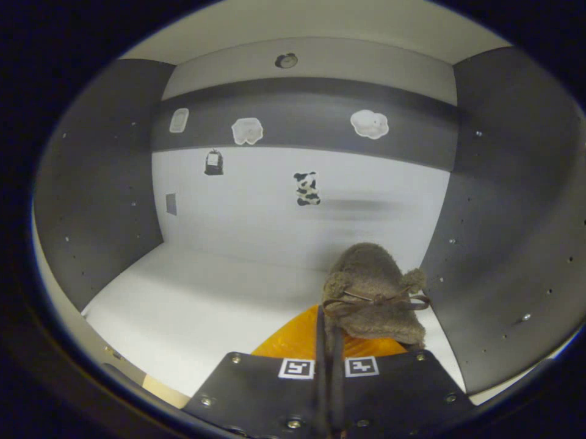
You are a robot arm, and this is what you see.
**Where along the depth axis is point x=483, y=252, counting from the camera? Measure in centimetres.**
I'd say 12.6 centimetres.

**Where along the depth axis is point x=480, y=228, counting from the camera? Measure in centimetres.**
I'd say 13.7 centimetres.

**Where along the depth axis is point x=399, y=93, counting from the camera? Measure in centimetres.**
I'd say 17.9 centimetres.

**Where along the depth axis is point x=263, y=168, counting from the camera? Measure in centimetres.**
I'd say 25.5 centimetres.

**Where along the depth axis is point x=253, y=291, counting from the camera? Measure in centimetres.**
I'd say 24.6 centimetres.

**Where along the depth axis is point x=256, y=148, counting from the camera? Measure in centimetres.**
I'd say 24.6 centimetres.

